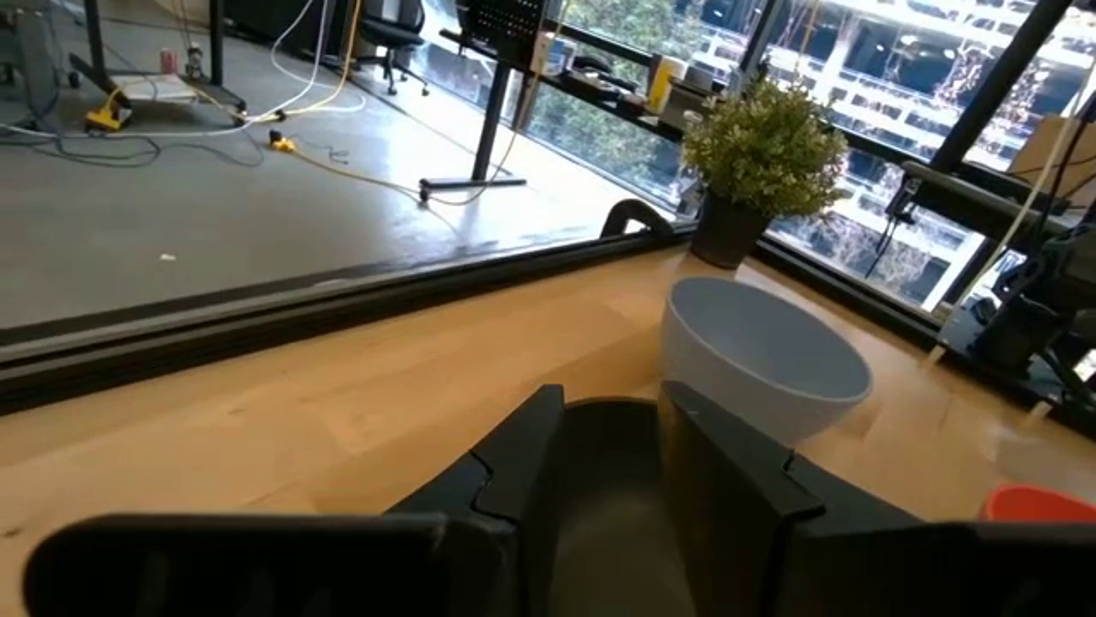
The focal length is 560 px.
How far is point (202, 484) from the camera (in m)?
0.252
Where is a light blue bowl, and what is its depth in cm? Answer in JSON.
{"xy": [750, 350], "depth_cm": 46.8}
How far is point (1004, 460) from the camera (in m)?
0.492
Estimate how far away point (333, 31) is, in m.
3.846
